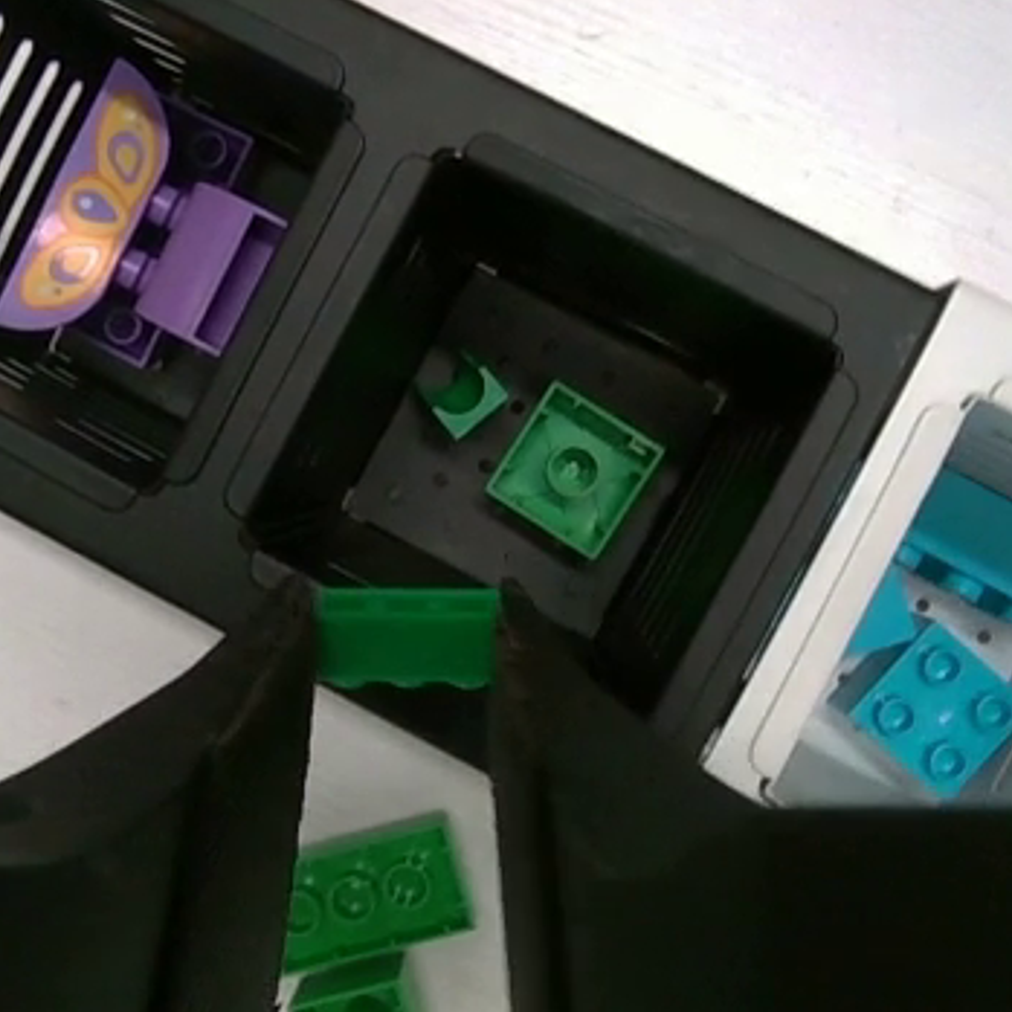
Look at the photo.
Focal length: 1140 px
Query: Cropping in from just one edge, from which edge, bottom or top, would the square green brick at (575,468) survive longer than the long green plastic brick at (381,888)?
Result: bottom
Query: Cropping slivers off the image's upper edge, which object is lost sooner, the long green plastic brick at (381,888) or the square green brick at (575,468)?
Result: the square green brick
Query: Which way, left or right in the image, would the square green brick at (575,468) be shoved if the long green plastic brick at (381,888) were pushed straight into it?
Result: right
